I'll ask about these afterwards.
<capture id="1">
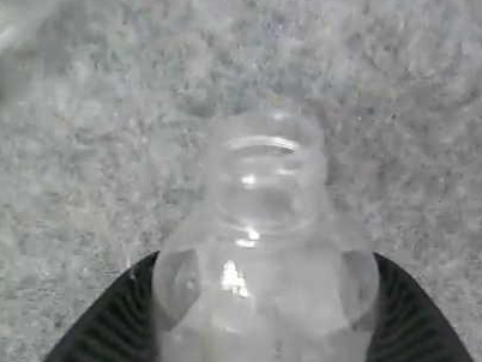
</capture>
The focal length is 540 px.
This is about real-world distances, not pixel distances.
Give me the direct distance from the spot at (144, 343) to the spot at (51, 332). 3.1 inches
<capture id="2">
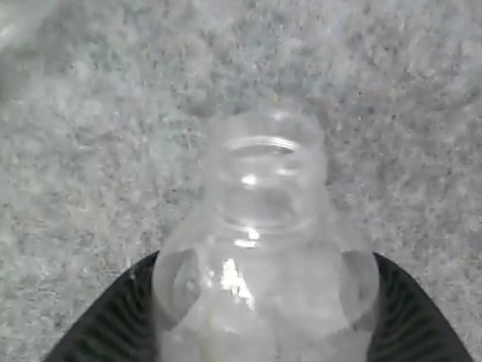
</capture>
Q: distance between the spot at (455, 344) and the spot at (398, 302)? 0.6 inches
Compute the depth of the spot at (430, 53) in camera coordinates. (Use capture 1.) 5.8 inches
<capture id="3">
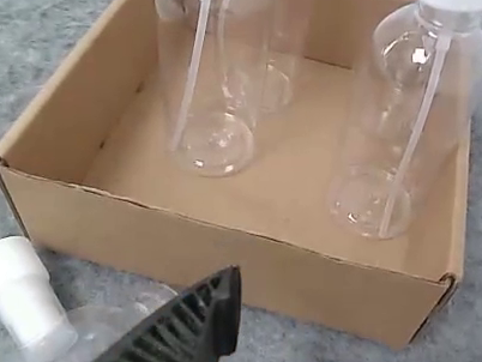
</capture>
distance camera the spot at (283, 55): 11.0 inches
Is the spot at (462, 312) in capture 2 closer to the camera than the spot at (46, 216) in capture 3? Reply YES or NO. YES
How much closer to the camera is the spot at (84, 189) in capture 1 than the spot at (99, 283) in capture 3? 2.4 inches
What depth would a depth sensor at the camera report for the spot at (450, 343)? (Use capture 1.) 3.7 inches
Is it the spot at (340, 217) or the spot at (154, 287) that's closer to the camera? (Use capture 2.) the spot at (154, 287)
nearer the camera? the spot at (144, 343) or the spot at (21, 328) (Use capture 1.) the spot at (144, 343)
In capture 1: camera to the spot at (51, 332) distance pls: 6.6 inches
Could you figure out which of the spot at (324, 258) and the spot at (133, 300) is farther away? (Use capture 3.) the spot at (133, 300)
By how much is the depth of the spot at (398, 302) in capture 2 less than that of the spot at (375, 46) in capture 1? 1.6 inches
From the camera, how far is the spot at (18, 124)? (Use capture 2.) 6.0 inches
